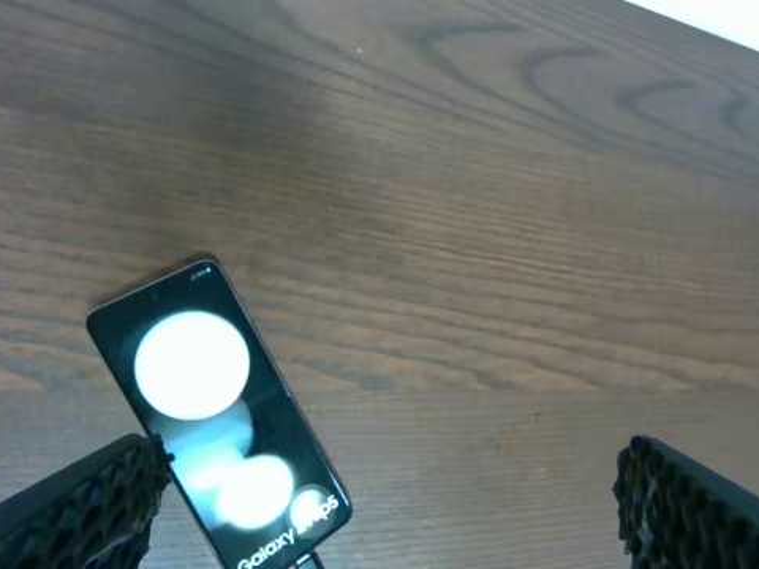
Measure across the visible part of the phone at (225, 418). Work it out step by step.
Physical size: about 6.5 cm
Endpoints: (168, 451), (285, 385)
Size in the image = sqrt((285 - 168)^2 + (451 - 385)^2) = 134 px
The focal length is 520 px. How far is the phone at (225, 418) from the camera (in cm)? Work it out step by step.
Distance = focal length * physical size / size in the image = 520 * 6.5 / 134 = 25.2 cm
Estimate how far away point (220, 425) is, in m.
0.264
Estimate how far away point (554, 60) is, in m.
0.420
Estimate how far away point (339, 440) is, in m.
0.293
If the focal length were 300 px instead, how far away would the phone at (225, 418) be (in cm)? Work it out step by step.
Distance = focal length * physical size / size in the image = 300 * 6.5 / 134 = 14.6 cm
